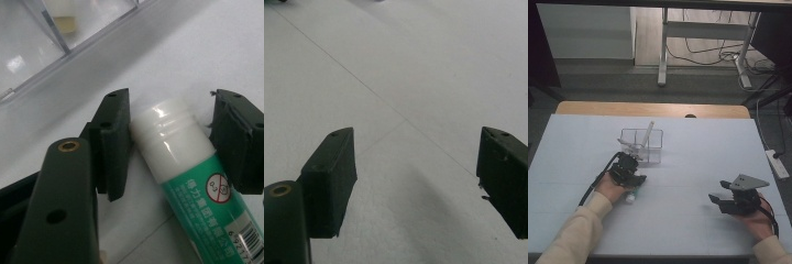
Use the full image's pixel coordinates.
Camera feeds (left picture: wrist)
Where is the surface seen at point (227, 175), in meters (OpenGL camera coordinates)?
(0.034, -0.015, -0.081)

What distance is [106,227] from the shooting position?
0.332ft

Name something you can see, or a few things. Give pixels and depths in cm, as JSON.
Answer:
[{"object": "glue stick", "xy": [192, 169], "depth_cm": 8.0}]

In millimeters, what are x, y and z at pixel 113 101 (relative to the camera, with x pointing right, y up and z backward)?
(-6, 11, -86)

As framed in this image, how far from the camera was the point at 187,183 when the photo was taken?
0.081 meters

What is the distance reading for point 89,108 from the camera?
11.1cm

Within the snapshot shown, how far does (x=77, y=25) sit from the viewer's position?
0.117 m

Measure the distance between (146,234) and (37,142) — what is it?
6.2 cm

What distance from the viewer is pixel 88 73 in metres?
0.115

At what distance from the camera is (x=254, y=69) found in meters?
0.111

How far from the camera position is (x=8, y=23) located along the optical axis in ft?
0.398

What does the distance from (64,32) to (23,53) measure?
0.022 metres

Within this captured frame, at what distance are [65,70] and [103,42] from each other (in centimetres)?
2.3

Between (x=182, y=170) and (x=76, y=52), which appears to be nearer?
(x=182, y=170)

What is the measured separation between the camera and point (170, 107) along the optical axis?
0.282 ft

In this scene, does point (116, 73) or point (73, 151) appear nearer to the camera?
point (73, 151)
